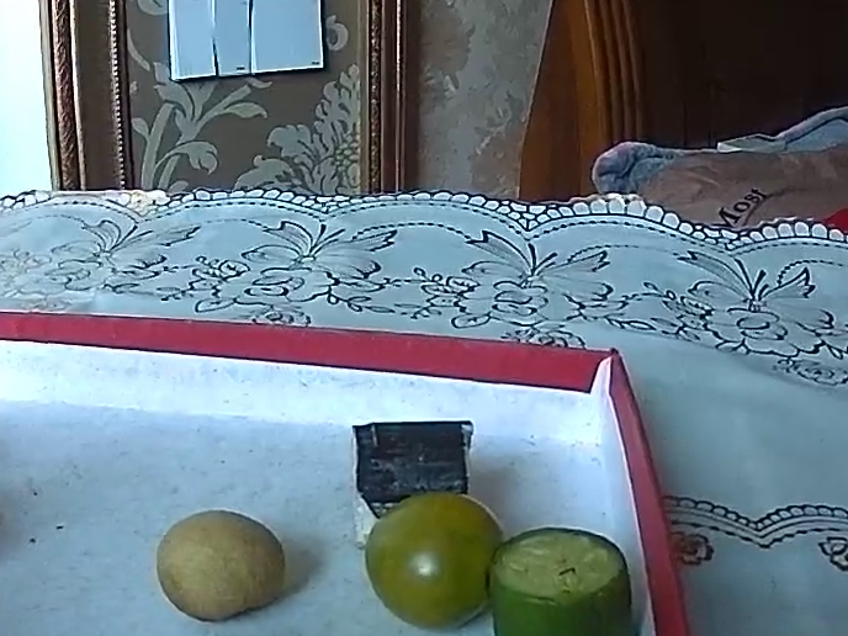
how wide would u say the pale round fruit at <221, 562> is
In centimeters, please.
3.1 centimeters

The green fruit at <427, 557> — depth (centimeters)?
21.2 centimeters

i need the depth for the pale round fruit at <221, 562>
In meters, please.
0.215 meters

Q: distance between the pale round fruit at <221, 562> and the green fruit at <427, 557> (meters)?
0.049 meters

